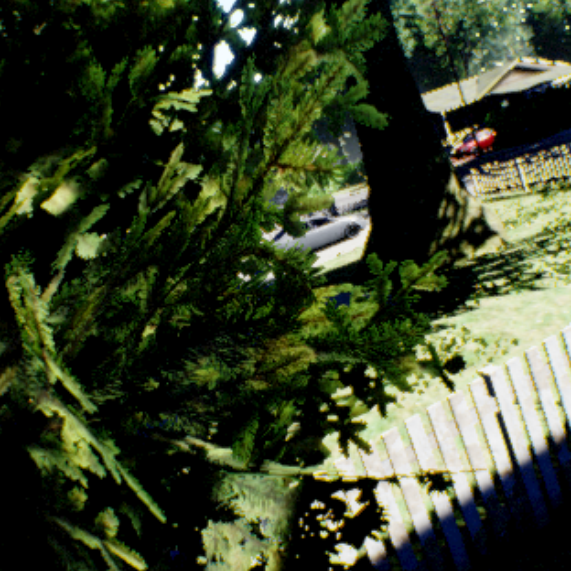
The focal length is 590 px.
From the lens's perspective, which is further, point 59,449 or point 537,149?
point 537,149

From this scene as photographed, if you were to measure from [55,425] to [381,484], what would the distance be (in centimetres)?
304

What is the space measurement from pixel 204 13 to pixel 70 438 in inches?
83.9

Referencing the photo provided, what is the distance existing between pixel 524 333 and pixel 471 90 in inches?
2155

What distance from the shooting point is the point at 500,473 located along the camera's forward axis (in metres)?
5.04

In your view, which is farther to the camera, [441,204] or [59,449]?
[441,204]

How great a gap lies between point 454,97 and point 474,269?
47.8 m

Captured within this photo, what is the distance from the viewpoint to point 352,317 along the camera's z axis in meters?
2.10

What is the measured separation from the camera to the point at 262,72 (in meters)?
2.94

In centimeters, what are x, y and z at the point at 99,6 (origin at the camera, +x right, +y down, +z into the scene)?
(-95, -143, 295)

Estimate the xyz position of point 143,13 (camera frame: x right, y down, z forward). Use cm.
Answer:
(-70, -133, 284)

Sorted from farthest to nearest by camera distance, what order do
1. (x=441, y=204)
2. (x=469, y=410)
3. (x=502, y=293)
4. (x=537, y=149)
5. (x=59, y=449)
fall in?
(x=537, y=149), (x=441, y=204), (x=502, y=293), (x=469, y=410), (x=59, y=449)

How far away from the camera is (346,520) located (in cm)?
278

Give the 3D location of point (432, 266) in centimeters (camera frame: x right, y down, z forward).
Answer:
(86, -11, 348)

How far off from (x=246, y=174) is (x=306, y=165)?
5.07ft

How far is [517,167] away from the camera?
897 inches

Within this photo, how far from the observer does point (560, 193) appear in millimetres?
20014

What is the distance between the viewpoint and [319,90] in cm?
164

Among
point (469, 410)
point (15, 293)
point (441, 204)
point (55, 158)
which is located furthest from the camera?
point (441, 204)

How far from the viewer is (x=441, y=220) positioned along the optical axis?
51.3 ft

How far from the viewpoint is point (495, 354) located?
9108 millimetres

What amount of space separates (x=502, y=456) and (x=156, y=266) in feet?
13.0

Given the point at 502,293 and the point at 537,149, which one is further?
the point at 537,149
